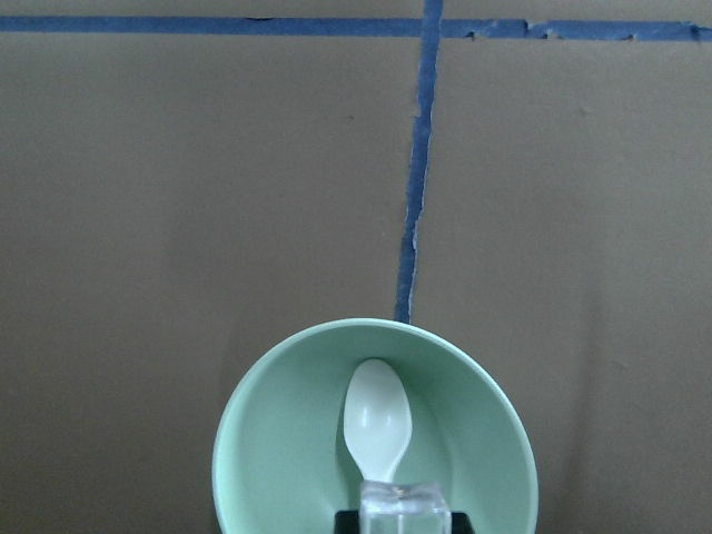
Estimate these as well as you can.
Tell me the distance from the viewpoint to the surface at (276, 226). In centimetres, please. A rough figure will do. Just the number.
28

Assess if the surface at (685, 176) is at a larger distance from the camera than the surface at (43, 19). (Y/N)
N

camera to the surface at (71, 512) longer than camera to the surface at (441, 462)? (Y/N)
Y

Estimate how far from the lens the surface at (512, 293) is. In centimetres, please. A rough figure will do. Just the number.
26

Depth to the surface at (563, 472), please. In centimetres, please. A rough figure will do. Just the number.
25

